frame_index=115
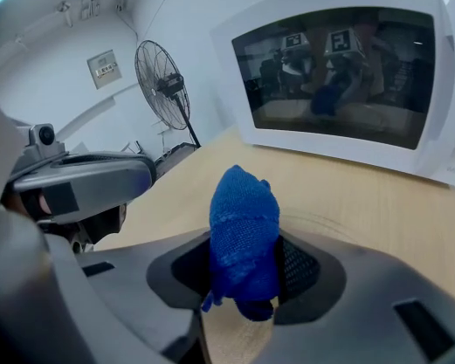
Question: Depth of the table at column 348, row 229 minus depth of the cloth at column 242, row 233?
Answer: Estimated 31 mm.

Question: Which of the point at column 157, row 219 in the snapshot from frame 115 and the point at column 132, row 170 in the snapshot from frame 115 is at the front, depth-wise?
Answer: The point at column 132, row 170 in the snapshot from frame 115 is the nearer one.

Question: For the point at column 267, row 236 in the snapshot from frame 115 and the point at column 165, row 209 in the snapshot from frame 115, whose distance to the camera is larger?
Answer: The more distant is the point at column 165, row 209 in the snapshot from frame 115.

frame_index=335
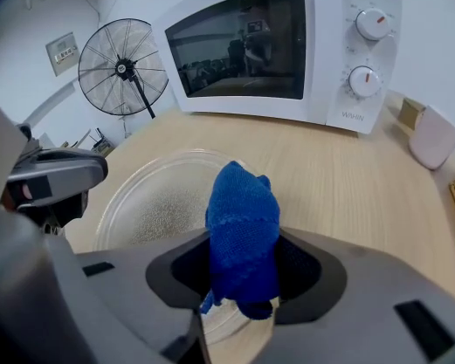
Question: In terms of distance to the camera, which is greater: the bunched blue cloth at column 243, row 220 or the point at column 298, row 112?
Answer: Farther: the point at column 298, row 112

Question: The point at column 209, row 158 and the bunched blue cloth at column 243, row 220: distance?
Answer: Roughly 146 mm.

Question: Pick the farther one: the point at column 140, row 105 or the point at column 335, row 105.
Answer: That would be the point at column 140, row 105.

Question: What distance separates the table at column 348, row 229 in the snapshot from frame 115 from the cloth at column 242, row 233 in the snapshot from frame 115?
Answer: Close to 130 mm.

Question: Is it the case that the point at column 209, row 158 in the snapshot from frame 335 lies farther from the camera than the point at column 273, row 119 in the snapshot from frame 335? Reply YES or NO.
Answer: NO

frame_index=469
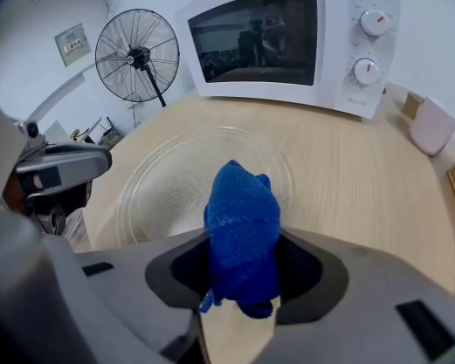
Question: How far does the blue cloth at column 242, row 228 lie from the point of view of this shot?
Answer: Somewhere near 79 mm.

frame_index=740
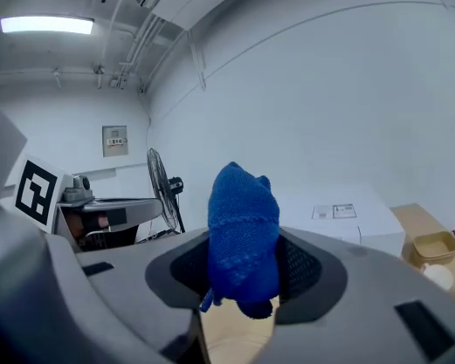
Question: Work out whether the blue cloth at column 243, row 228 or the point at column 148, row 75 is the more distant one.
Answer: The point at column 148, row 75, I'd say.

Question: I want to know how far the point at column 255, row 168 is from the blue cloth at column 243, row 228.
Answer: About 1061 mm apart.

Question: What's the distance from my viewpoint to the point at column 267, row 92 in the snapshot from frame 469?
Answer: I'd say 236 mm.

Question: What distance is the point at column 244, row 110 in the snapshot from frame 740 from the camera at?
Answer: About 1047 mm.

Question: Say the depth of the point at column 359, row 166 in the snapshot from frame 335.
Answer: 130 mm from the camera.

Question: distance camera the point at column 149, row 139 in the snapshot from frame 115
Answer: The camera is 2161 mm from the point at column 149, row 139 in the snapshot from frame 115.

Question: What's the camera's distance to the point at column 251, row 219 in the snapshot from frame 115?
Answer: Around 81 mm.

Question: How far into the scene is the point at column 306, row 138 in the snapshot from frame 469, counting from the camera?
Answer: The point at column 306, row 138 in the snapshot from frame 469 sits about 176 mm away.

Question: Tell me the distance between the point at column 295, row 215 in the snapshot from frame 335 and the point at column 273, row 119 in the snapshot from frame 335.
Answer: Somewhere around 203 mm.

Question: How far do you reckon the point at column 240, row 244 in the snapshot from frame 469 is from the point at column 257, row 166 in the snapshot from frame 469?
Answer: Close to 114 mm.

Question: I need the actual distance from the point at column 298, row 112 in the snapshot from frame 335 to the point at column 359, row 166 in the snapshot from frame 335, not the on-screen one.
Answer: 128 mm

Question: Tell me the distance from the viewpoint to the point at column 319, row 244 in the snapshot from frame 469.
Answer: The point at column 319, row 244 in the snapshot from frame 469 sits about 64 mm away.

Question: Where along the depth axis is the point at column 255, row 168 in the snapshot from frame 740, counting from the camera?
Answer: I'd say 1097 mm.

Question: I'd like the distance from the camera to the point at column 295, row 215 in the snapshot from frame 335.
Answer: It's roughly 124 mm from the lens.

